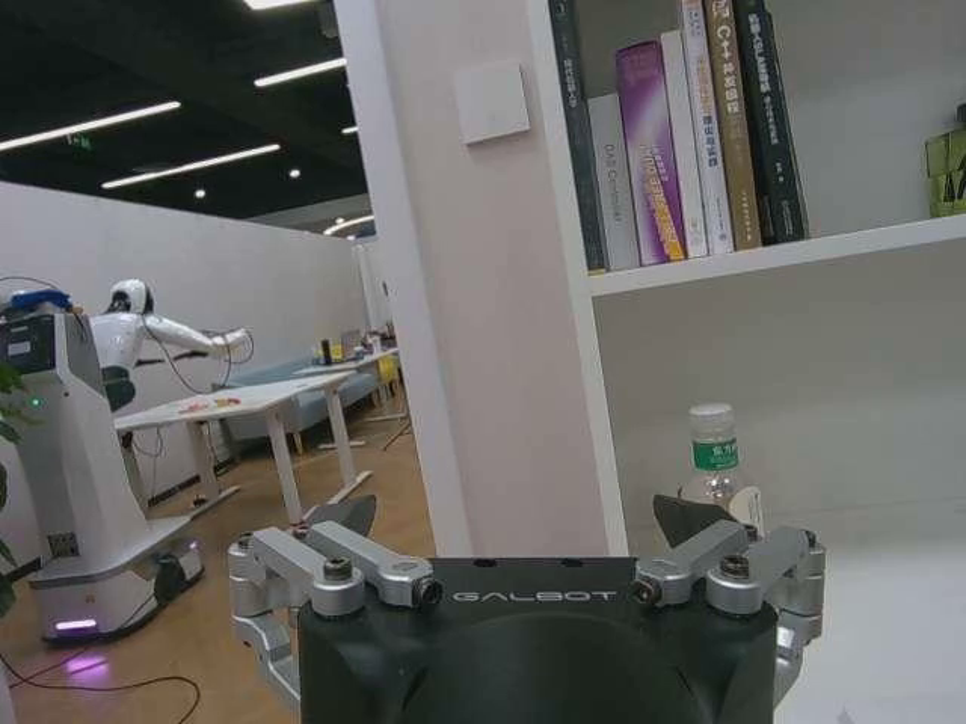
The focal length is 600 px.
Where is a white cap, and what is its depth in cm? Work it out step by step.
Location: (713, 418)
Edge pixels: (690, 419), (734, 419)
Span in the image = 734 - 690 = 44 px
True span ~ 4.0 cm
Distance from the camera = focal length * true span / span in the image = 600 * 4.0 / 44 = 54.5 cm
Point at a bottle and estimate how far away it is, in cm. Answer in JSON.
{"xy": [719, 483], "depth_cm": 55.7}
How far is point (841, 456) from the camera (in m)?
0.746
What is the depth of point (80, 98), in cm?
576.2
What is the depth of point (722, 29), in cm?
51.3
